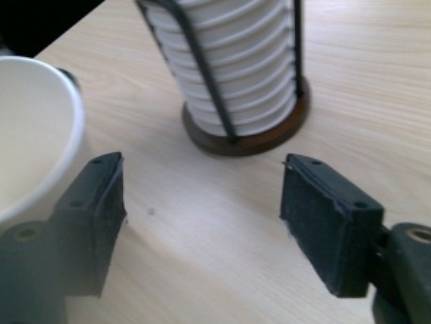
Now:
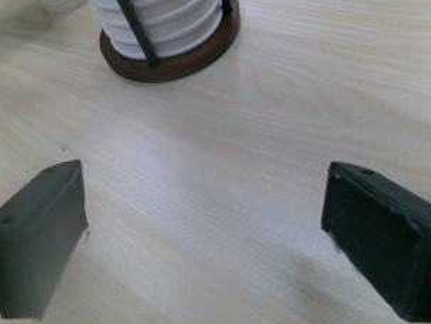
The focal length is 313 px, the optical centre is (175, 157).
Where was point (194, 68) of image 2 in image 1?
[269, 145]
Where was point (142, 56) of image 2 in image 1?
[222, 133]
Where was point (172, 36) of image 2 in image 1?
[251, 120]
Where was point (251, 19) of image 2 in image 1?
[322, 100]
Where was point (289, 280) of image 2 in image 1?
out of view
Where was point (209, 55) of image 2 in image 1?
[284, 135]
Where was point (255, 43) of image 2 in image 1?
[327, 124]
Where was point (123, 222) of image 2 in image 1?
[207, 288]
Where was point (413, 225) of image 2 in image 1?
on the gripper
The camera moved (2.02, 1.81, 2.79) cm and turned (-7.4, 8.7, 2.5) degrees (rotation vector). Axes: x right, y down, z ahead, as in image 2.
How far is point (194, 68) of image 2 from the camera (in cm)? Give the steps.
Same point in image 1: (269, 145)
Lens distortion: small
With the camera's turn undone = (269, 145) rotated by (7.4, -8.7, -2.5) degrees = (218, 102)
Disparity in y = 102 - 68 = 34 px
Pixels from centre = 102 - 157 = -55 px
Depth = (focal length * move down - pixels from centre * move ahead) / disparity = (313 * 1.81 - (-55) * 2.79) / 34 = (566.53 - (-153.45)) / 34 = 719.98 / 34 = 21.2 cm
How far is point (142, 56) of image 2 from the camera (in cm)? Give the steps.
Same point in image 1: (222, 133)
Lens distortion: small
With the camera's turn undone = (222, 133) rotated by (7.4, -8.7, -2.5) degrees = (173, 91)
Disparity in y = 91 - 56 = 35 px
Pixels from centre = 91 - 157 = -66 px
Depth = (focal length * move down - pixels from centre * move ahead) / disparity = (313 * 1.81 - (-66) * 2.79) / 35 = (566.53 - (-184.14)) / 35 = 750.67 / 35 = 21.4 cm
